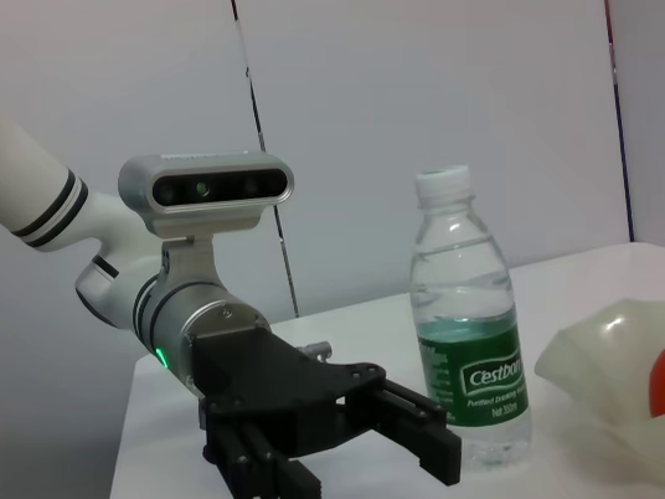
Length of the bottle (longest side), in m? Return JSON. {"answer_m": 0.177}
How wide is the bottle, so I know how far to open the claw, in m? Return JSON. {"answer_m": 0.057}
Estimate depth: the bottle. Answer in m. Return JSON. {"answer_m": 0.431}
